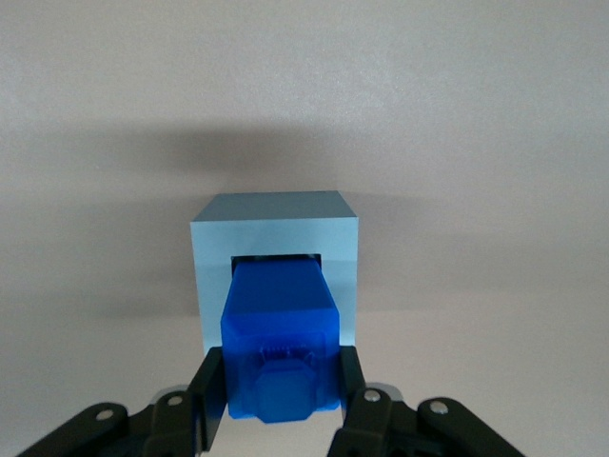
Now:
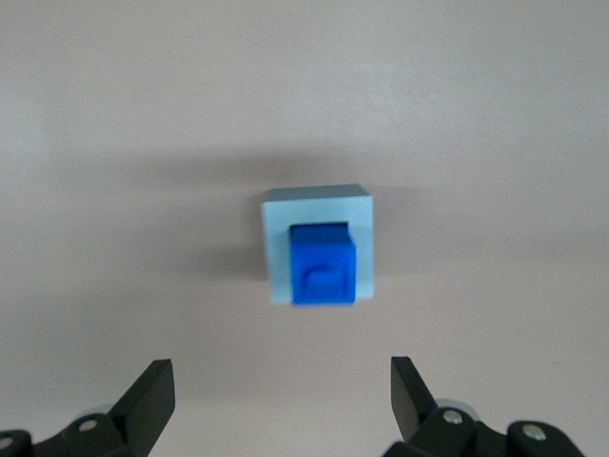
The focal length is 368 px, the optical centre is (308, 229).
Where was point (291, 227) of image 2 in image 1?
[234, 261]
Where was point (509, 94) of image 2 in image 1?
[547, 76]
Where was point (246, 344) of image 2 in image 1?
hidden
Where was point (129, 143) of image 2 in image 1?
[8, 121]
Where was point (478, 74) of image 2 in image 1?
[508, 46]
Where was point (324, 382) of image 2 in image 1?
[287, 440]
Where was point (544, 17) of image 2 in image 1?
out of view
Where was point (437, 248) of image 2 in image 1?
[438, 277]
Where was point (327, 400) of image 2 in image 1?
out of view
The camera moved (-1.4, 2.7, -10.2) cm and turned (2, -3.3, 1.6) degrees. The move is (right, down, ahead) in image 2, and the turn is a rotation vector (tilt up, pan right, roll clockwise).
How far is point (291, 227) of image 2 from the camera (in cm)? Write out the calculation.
In image 1: (234, 261)
Lens distortion: small
Without the rotation = (234, 261) rotated by (-2, 3.3, -1.6) degrees = (257, 275)
Shift in y = 275 - 227 = 48 px
Pixels from centre = 275 - 229 = 46 px
Depth = (focal length × move down - pixels from centre × move ahead) / shift = (368 × 2.7 - 46 × (-10.2)) / 48 = (993.6 - (-469.2)) / 48 = 1462.8 / 48 = 30.5 cm
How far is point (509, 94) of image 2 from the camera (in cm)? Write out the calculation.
In image 1: (547, 76)
Lens distortion: small
Without the rotation = (547, 76) rotated by (-2, 3.3, -1.6) degrees = (570, 78)
Shift in x = 570 - 509 = 61 px
Pixels from centre = 570 - 308 = 262 px
Depth = (focal length × move right - pixels from centre × move ahead) / shift = (368 × (-1.4) - 262 × (-10.2)) / 61 = (-515.2 - (-2672.4)) / 61 = 2157.2 / 61 = 35.4 cm
